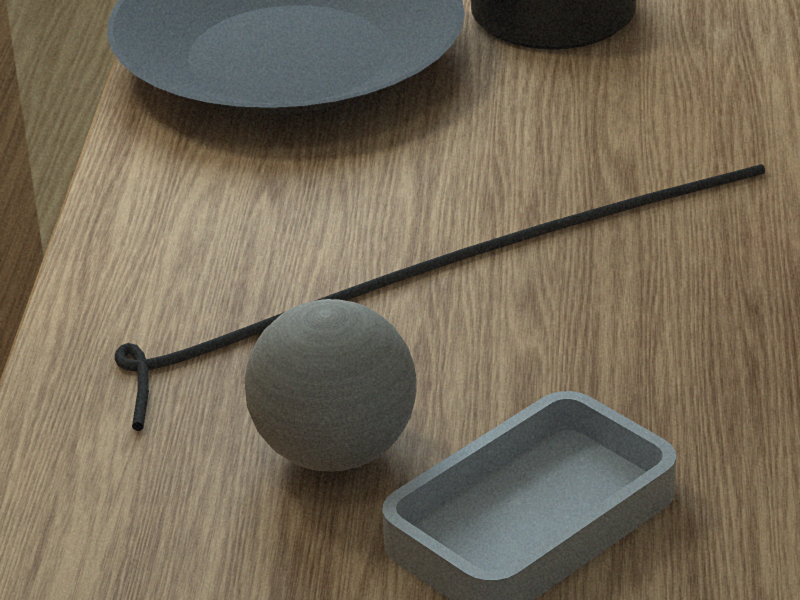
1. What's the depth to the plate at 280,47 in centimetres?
119.8 centimetres from the camera.
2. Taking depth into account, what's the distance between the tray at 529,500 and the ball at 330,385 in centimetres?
Close to 9.0 centimetres.
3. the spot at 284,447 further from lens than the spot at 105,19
No
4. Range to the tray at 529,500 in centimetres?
Depth: 90.2 centimetres.
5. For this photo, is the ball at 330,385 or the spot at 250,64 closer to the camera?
Looks like the ball at 330,385.
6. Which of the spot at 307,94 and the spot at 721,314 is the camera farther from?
It would be the spot at 307,94.
